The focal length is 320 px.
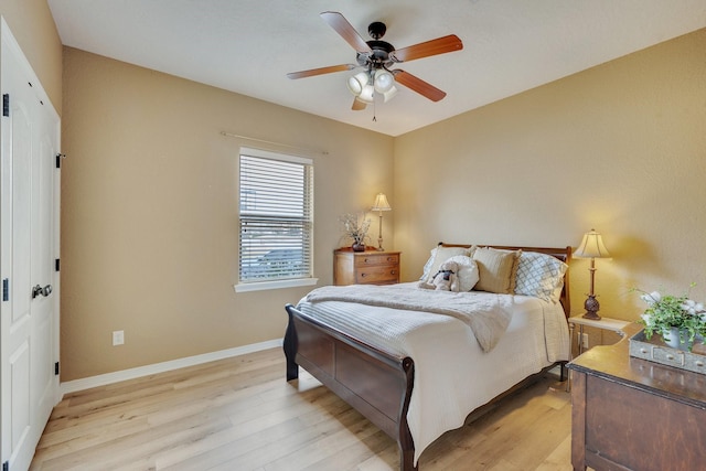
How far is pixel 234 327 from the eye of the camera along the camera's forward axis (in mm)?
3412

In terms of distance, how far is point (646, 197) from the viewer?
8.49 feet

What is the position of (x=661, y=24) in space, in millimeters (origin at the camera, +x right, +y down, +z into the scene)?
(2193, -1498, 2266)

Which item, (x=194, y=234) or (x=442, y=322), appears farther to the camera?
(x=194, y=234)

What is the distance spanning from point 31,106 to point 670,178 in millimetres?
4335

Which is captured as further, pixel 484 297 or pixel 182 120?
pixel 182 120

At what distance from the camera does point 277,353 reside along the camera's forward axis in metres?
3.46

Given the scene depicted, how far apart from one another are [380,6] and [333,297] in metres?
2.07

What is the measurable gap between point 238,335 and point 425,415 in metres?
2.40

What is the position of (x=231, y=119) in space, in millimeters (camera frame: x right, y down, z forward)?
(-1293, -1228, 3379)

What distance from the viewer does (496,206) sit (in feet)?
11.8

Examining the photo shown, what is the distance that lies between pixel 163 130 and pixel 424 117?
294 centimetres

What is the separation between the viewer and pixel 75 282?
2.62 m

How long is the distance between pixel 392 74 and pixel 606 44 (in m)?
1.78

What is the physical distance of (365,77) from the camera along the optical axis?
2305mm

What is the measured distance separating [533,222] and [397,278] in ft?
5.78

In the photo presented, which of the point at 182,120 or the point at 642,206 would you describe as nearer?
the point at 642,206

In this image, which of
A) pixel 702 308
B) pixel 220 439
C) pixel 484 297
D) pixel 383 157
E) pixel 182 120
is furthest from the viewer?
pixel 383 157

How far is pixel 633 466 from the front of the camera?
1340mm

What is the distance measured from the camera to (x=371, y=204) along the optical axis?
4562 mm

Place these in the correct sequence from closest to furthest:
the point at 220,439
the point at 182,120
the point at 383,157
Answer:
the point at 220,439 → the point at 182,120 → the point at 383,157

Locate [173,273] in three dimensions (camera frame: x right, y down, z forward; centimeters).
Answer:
(-172, 36, 306)

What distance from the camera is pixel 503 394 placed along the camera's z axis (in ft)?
7.20
